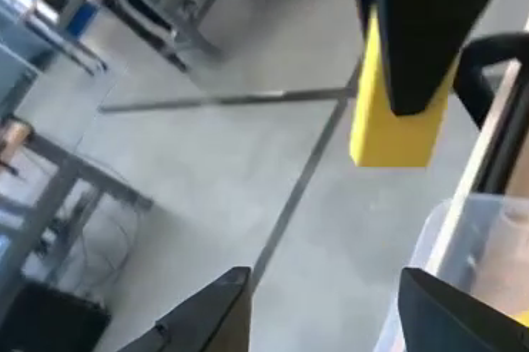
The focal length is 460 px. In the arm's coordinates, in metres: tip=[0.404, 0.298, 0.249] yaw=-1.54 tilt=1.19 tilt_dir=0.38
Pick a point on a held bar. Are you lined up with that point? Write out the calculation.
Held bar: at (395, 144)
Spot straight below the gripper: below the image
Gap right in the image ≈ 0.010 m
Gap up in the image ≈ 0.072 m
Image right, in the arm's axes = (cos(yaw), sin(yaw)) = (cos(-1.54), sin(-1.54)) = (0.031, -1.000)
Image up, in the arm's axes = (-sin(yaw), cos(yaw)) = (1.000, 0.031)
Move = gap right × image right + gap up × image up = 0.010 × (0.031, -1.000) + 0.072 × (1.000, 0.031) = (0.072, -0.008) m
Goal = tip + move = (0.404, 0.298) + (0.072, -0.008) = (0.476, 0.290) m
Distance to move = √(0.072² + (-0.008)²) = 0.072 m
Lined up (within 0.02 m)? 0.072 ≥ 0.02, so no
